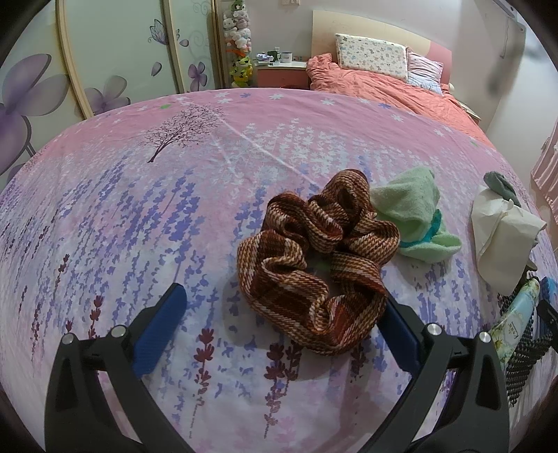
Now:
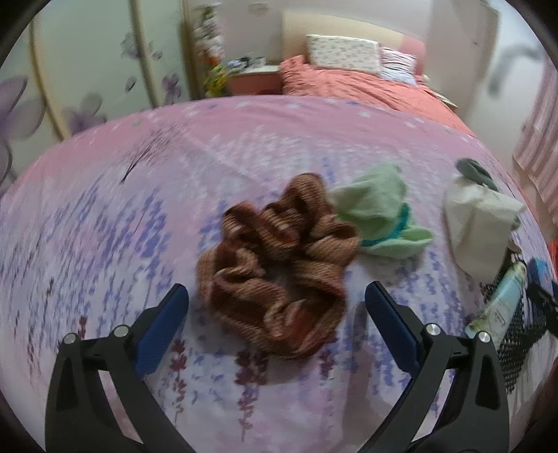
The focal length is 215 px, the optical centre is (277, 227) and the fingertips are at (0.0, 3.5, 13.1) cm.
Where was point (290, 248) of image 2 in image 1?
[336, 241]
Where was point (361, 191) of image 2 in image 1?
[400, 192]
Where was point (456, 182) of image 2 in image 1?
[483, 193]
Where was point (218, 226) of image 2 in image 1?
[256, 213]
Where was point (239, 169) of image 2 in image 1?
[277, 159]
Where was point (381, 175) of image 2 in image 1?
[417, 179]
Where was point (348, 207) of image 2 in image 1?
[386, 207]
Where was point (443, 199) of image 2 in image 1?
[470, 209]
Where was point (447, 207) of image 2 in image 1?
[473, 218]
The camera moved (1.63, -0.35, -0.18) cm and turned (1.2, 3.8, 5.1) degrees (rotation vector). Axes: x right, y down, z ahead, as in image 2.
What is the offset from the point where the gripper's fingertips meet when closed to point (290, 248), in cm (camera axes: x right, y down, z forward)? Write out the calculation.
In image 1: (336, 241)
Lens distortion: small
Corrected for the turn = (336, 241) rotated by (-1.2, -3.8, -5.1) degrees = (322, 241)
Parallax in x = 322 - 290 = 32 px
Pixels from centre = 322 - 277 = 45 px
Depth = (focal length · move right - pixels from centre · move ahead) / parallax = (215 · 1.63 - 45 · (-0.18)) / 32 = (350.45 - (-8.1)) / 32 = 358.55 / 32 = 11.2 cm
Right of the camera = (x - centre x) · depth / focal length = (290 - 277) · 11.2 / 215 = 0.7 cm
Down from the camera = (y - centre y) · depth / focal length = (248 - 227) · 11.2 / 215 = 1.1 cm
From the fingertips = (right, down, depth) - fingertips = (0.7, 1.1, 11.2) - (0.0, 3.5, 13.1) = (0.7, -2.4, -1.9) cm
Is that point where the fingertips would close? no
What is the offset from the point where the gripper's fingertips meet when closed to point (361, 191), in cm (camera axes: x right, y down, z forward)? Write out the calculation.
In image 1: (400, 192)
Lens distortion: too large to triangulate
Depth by eye ≈ 13.6 cm
Right of the camera ≈ 5.6 cm
Down from the camera ≈ -2.5 cm
From the fingertips = (right, down, depth) - fingertips = (5.6, -2.5, 13.6) - (0.0, 3.5, 13.1) = (5.6, -6.0, 0.5) cm
Is that point where the fingertips would close? no
